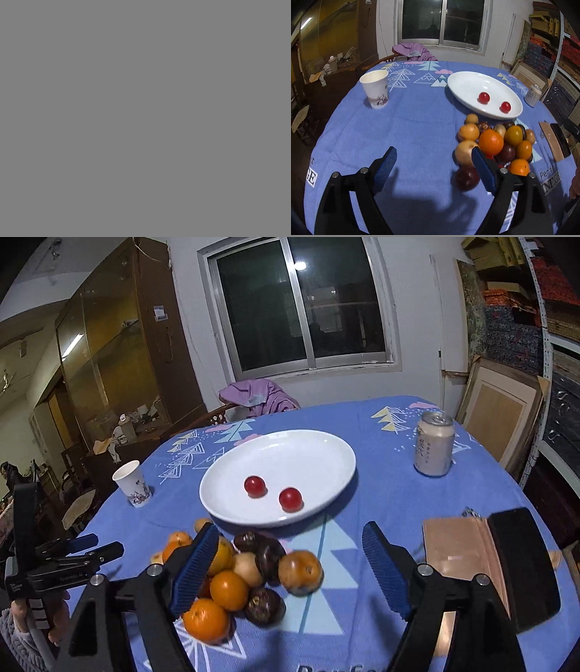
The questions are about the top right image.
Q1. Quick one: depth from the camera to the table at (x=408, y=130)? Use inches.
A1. 8.7 inches

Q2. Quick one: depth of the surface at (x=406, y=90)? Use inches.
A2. 12.9 inches

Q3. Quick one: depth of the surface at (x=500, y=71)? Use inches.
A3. 21.9 inches

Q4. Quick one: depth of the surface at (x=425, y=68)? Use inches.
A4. 18.2 inches

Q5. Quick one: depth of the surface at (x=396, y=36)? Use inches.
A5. 41.6 inches

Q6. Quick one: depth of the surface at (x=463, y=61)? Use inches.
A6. 49.8 inches

